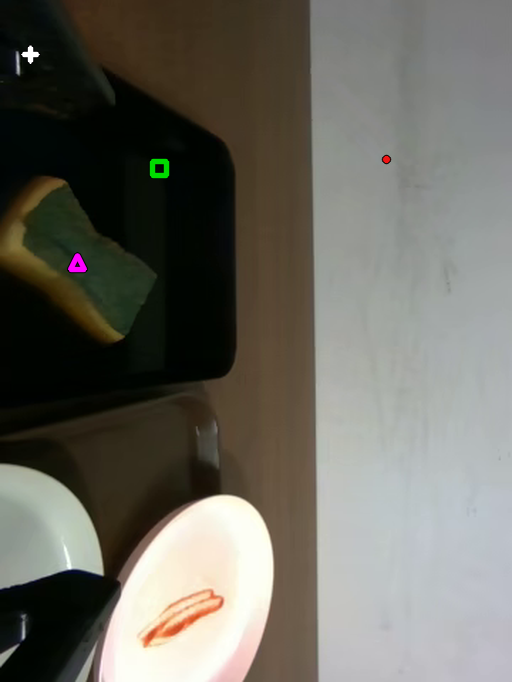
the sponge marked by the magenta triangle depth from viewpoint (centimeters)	26.2
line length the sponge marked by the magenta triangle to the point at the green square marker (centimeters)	13.3
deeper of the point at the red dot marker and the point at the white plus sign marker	point at the red dot marker
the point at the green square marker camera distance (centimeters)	35.7
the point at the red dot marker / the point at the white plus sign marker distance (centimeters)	56.2
